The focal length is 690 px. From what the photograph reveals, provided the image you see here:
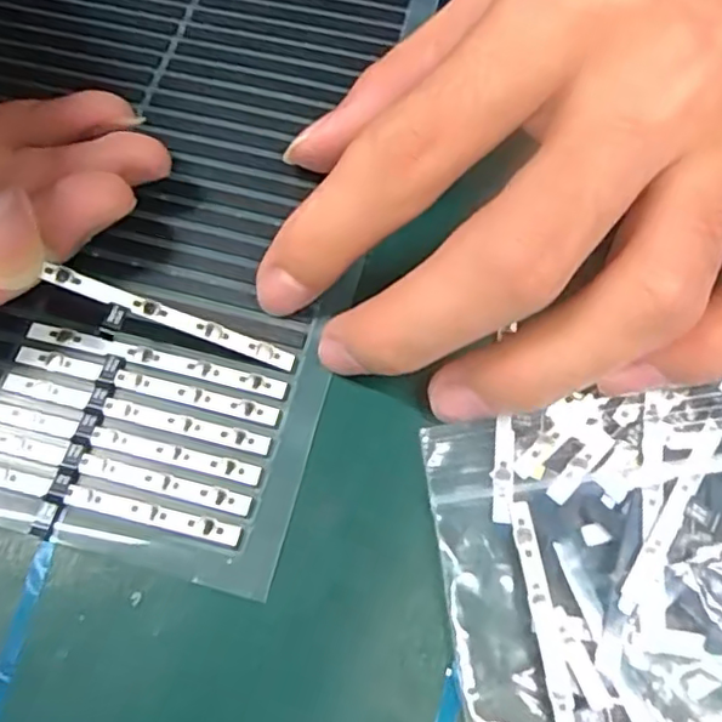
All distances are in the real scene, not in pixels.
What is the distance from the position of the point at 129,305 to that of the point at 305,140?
5.8 centimetres

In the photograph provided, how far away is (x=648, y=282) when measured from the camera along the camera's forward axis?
4.63 inches

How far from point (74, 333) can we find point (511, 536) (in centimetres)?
10.5

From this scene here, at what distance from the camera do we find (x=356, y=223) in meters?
0.140

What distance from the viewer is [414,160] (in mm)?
132

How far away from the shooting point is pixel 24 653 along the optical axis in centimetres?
13.4

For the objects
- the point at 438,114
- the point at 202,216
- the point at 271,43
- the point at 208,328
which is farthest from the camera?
the point at 271,43

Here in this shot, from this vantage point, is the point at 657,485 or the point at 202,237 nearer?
the point at 657,485

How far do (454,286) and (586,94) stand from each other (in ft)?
0.145

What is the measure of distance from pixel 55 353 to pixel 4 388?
0.042 feet

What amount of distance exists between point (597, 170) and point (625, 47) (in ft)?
0.085

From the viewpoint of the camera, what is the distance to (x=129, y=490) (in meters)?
0.145

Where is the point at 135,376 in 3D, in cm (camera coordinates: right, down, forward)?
(-5.0, 0.3, 15.5)

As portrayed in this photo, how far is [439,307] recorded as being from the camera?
12.5 cm

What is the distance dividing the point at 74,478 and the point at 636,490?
115 millimetres

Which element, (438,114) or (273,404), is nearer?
(438,114)

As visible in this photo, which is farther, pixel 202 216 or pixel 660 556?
pixel 202 216

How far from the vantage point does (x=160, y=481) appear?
0.480 feet

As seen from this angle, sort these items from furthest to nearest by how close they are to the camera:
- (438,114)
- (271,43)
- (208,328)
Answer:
(271,43) → (208,328) → (438,114)

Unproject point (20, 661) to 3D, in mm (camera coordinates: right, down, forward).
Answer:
(-64, 57, 134)

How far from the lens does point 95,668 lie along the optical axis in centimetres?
13.4

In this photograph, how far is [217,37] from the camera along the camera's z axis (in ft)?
0.646

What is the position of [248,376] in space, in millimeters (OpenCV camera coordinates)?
(-25, 3, 156)
